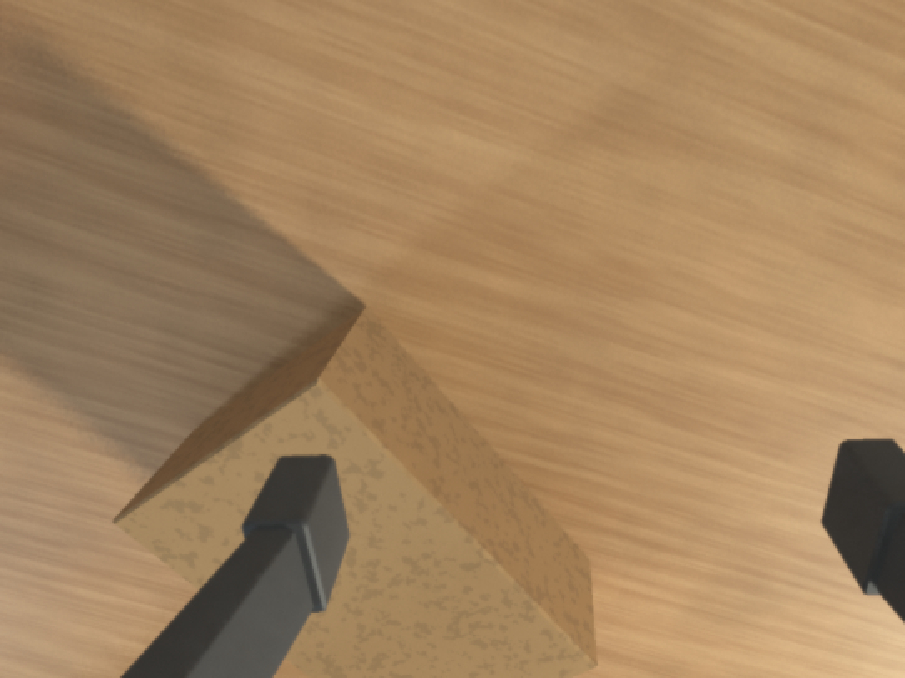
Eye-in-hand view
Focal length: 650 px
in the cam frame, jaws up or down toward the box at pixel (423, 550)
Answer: Down.
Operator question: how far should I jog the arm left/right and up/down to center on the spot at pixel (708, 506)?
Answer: Right 46 mm, then down 59 mm.
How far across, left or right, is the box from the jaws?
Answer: Left 36 mm.
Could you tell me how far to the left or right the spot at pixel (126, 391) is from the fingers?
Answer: Left 127 mm.
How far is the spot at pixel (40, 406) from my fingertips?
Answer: Approx. 172 mm.
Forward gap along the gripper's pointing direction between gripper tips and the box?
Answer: Approx. 26 mm.
